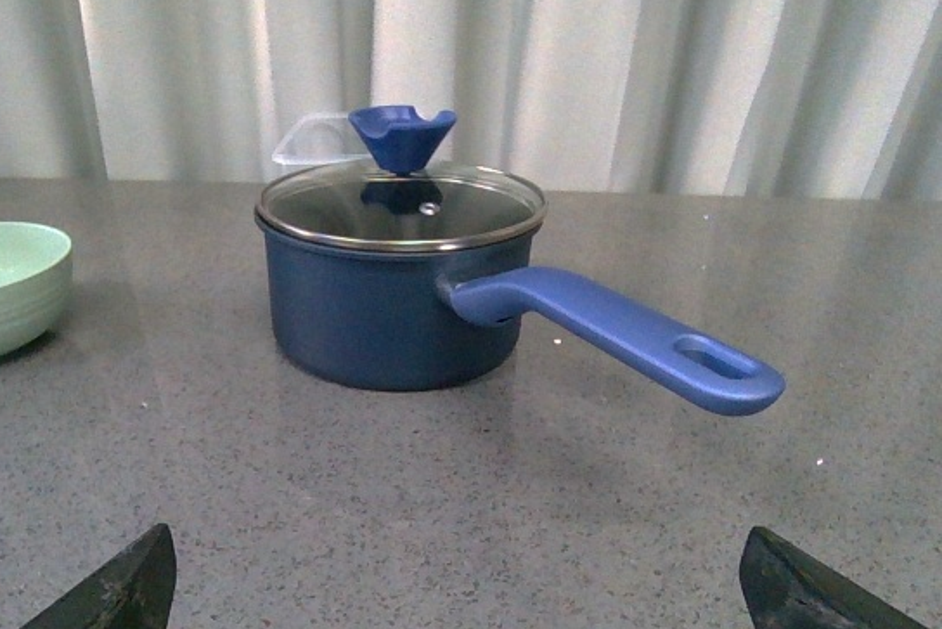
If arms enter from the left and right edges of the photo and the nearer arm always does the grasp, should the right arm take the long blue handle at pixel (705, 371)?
yes
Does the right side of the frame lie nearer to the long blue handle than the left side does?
yes
